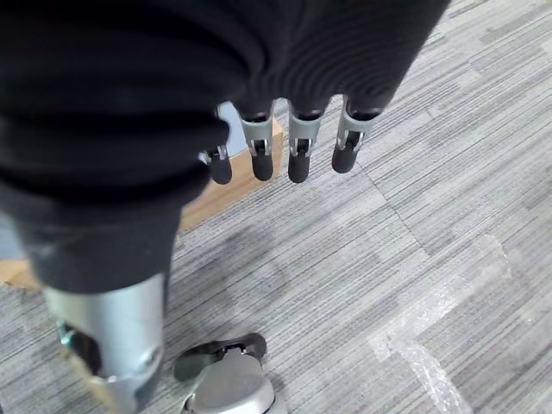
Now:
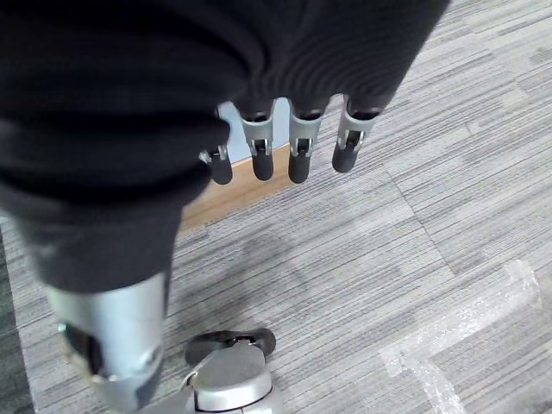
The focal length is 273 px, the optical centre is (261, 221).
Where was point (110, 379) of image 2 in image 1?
on the gripper
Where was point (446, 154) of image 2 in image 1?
[411, 140]
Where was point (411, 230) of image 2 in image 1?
[386, 217]
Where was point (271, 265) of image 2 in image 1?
[253, 268]
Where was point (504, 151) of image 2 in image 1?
[464, 131]
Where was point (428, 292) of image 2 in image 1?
[407, 276]
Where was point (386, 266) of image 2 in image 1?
[366, 254]
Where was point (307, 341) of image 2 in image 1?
[297, 339]
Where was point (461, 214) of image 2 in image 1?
[430, 196]
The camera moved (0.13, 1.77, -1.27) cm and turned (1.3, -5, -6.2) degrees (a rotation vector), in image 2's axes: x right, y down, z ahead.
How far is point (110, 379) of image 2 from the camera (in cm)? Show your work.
Same point in image 1: it moves with the camera, so can't triangulate
Estimated depth ≈ 8.0 cm
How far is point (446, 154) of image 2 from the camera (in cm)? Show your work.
Same point in image 1: (411, 140)
Lens distortion: small
Corrected for the turn = (411, 140) rotated by (-1.3, 5, 6.2) degrees = (451, 161)
Shift in y = 161 - 154 = 7 px, too small to triangulate
Estimated depth ≈ 61.7 cm
